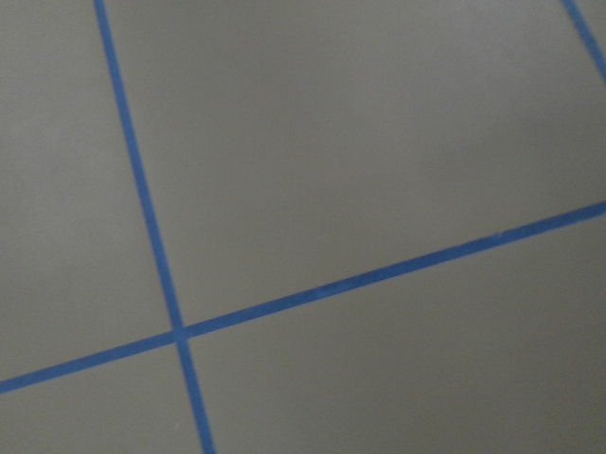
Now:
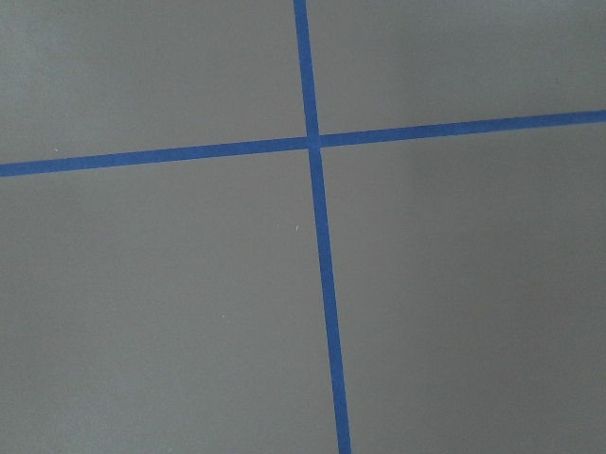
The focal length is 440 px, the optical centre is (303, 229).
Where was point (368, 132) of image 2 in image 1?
[232, 314]
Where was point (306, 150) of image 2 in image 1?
[173, 345]
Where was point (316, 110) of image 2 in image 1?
[180, 302]
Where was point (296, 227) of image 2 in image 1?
[176, 425]
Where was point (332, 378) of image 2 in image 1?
out of view
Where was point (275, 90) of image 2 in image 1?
[139, 290]
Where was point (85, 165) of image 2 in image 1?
out of view
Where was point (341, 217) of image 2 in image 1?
[218, 406]
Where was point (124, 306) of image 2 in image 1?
out of view
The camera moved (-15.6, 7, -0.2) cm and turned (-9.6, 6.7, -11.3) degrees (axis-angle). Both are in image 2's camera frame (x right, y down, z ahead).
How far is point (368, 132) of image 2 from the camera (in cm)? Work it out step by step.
Match in image 1: (232, 314)
Lens distortion: small
Without the rotation = (232, 314) rotated by (9.6, -6.7, 11.3) degrees = (171, 220)
Parallax in x = 171 - 368 = -197 px
Pixels from centre = 171 - 303 = -132 px
Depth = (focal length · move right - pixels from centre · move ahead) / parallax = (440 · (-15.6) - (-132) · (-0.2)) / (-197) = (-6864 - 26.4) / (-197) = -6890.4 / (-197) = 35.0 cm
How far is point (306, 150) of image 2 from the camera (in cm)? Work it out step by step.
Match in image 1: (173, 345)
Lens distortion: small
Without the rotation = (173, 345) rotated by (9.6, -6.7, 11.3) degrees = (105, 240)
Parallax in x = 105 - 306 = -201 px
Pixels from centre = 105 - 303 = -198 px
Depth = (focal length · move right - pixels from centre · move ahead) / parallax = (440 · (-15.6) - (-198) · (-0.2)) / (-201) = (-6864 - 39.6) / (-201) = -6903.6 / (-201) = 34.3 cm
